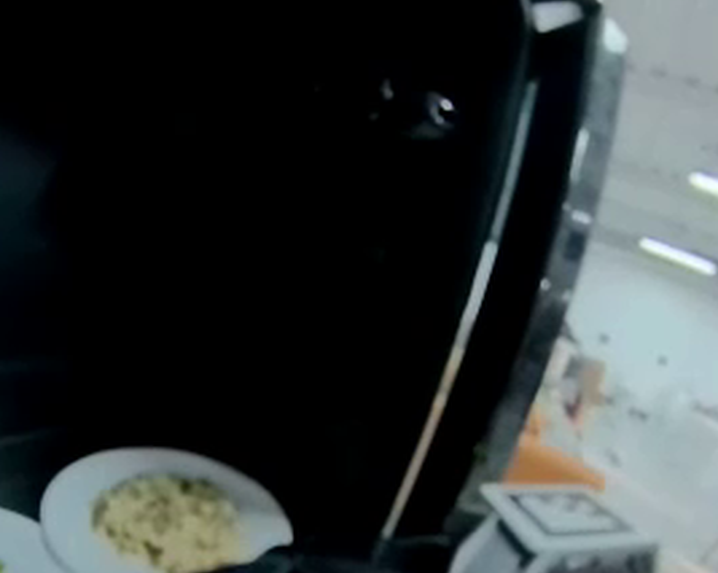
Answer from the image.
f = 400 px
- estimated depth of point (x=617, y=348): 4.08 meters
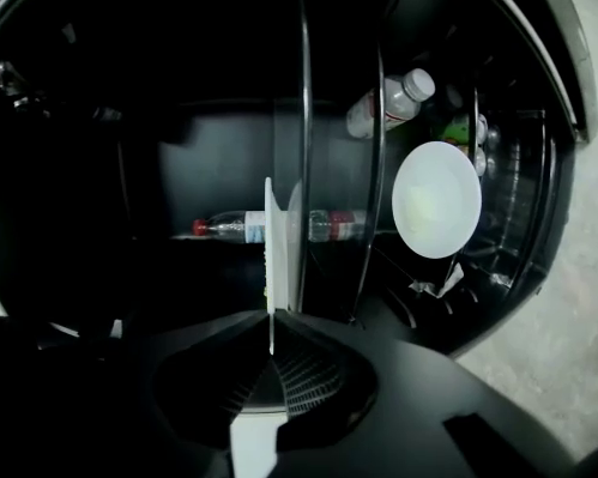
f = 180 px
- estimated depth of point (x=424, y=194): 0.23 meters
